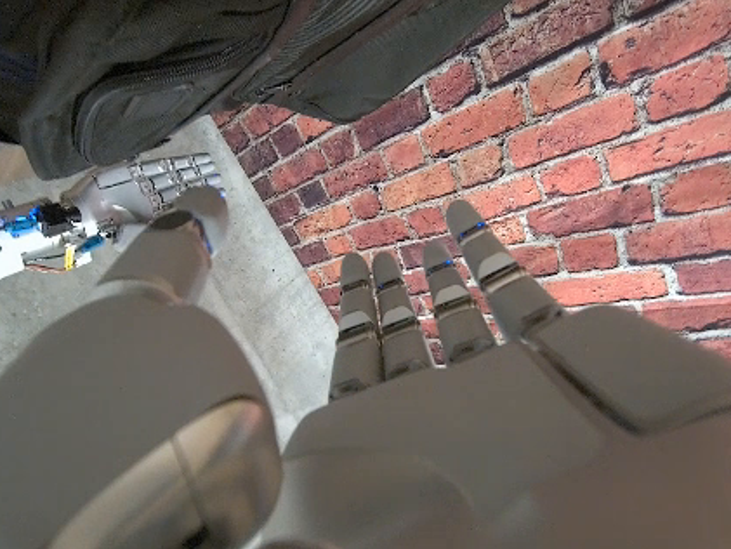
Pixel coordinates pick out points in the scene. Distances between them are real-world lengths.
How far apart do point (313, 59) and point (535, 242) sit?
53.6 cm

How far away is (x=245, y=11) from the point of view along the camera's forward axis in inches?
6.77

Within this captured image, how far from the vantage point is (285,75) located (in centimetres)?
38.9

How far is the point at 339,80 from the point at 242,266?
0.776 meters

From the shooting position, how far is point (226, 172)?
111.7cm

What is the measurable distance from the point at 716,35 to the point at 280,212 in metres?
0.907

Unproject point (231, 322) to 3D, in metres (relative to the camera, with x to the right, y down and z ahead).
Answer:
(-0.382, 0.125, 1.089)

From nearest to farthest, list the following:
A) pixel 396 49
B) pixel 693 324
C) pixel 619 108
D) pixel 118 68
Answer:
1. pixel 118 68
2. pixel 396 49
3. pixel 619 108
4. pixel 693 324

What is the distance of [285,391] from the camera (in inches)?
46.80

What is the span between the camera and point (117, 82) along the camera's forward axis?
0.187 m

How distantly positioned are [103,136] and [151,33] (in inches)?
6.21

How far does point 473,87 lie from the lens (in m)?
0.663

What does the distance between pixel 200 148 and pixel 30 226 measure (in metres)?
0.699

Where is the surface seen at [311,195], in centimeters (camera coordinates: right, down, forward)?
(-14.0, -18.7, 99.3)

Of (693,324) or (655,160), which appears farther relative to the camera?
(693,324)

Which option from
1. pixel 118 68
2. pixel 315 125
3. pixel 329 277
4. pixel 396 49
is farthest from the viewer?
pixel 329 277

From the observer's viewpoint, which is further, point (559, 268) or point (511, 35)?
point (559, 268)

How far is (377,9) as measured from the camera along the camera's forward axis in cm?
30.4

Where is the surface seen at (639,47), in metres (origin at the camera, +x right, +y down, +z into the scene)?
(0.364, -0.277, 0.526)

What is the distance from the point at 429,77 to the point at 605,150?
0.307m

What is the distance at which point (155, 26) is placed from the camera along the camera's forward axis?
15.2 cm

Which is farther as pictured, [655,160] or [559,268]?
[559,268]

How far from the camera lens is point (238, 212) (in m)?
1.132
